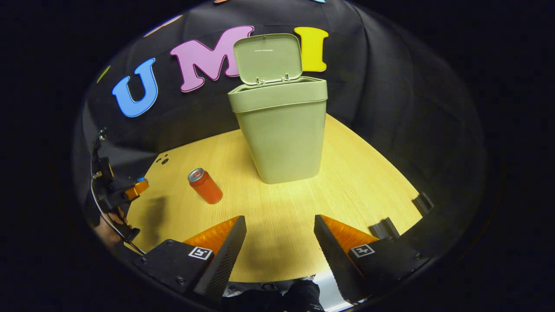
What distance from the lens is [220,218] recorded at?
0.333 metres

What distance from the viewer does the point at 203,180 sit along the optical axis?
1.049ft

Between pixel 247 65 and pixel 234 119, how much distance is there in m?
0.373

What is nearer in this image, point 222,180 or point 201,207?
point 201,207

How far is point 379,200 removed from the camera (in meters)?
0.291

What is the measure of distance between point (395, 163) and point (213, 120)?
1101 millimetres

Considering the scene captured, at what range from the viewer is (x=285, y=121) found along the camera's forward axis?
10.44 inches

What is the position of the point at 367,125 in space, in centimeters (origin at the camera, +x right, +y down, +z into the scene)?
(56.7, -25.0, 71.7)

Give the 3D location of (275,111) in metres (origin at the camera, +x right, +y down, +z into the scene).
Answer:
(-0.003, -0.105, 0.248)

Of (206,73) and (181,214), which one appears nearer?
(181,214)

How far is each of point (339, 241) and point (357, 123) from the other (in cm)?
90.2

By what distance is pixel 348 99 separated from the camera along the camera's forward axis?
0.660 meters

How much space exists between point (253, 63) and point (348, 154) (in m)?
0.466

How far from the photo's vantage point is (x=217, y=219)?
330 mm

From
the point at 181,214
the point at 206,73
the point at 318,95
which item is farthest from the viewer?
the point at 206,73

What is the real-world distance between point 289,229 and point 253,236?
0.090 metres

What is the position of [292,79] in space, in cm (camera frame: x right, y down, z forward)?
(4.6, -28.4, 36.2)

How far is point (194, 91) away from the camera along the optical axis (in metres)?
0.462

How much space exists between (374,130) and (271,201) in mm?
776

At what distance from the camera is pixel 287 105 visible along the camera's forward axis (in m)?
0.240

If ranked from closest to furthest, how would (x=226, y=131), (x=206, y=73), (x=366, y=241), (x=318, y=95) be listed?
(x=366, y=241) < (x=318, y=95) < (x=206, y=73) < (x=226, y=131)

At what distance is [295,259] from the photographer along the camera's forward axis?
225 millimetres

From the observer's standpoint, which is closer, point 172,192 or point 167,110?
point 172,192
